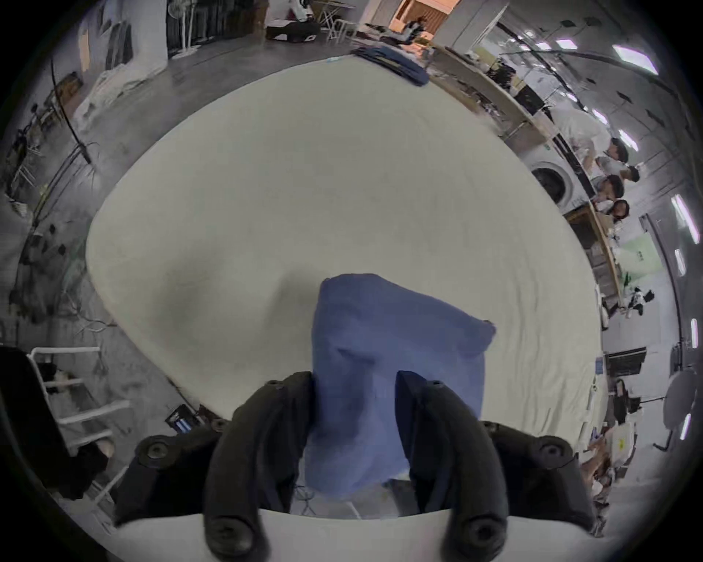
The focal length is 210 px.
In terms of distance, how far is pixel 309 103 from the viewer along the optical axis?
279mm

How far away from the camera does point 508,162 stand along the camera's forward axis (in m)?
0.522

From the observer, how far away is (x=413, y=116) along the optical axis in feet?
1.170

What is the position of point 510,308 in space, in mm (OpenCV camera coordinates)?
(275, 47, 292)

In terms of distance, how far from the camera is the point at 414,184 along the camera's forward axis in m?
0.288

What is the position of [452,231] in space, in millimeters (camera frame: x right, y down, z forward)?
(149, -74, 280)

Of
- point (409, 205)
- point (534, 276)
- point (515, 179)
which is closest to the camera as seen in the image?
point (409, 205)

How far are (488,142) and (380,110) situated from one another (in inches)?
18.40

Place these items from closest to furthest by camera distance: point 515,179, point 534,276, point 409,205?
point 409,205
point 534,276
point 515,179

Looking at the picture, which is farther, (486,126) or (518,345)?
(486,126)

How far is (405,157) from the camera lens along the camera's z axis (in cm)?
29.3

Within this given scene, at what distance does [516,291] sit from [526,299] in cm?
4.3

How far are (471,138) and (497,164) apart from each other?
0.367ft

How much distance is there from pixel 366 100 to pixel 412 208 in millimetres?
276

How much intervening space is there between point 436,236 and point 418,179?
3.73 inches

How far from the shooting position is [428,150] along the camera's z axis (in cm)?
32.5

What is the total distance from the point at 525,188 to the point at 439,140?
1.455ft

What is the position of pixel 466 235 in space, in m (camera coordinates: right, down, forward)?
(0.179, -0.072, 0.289)

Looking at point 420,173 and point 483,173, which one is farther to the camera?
point 483,173

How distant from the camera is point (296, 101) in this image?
0.281m

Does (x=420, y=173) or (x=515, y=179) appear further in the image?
(x=515, y=179)

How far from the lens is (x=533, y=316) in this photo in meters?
0.316

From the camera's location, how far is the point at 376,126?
298 mm
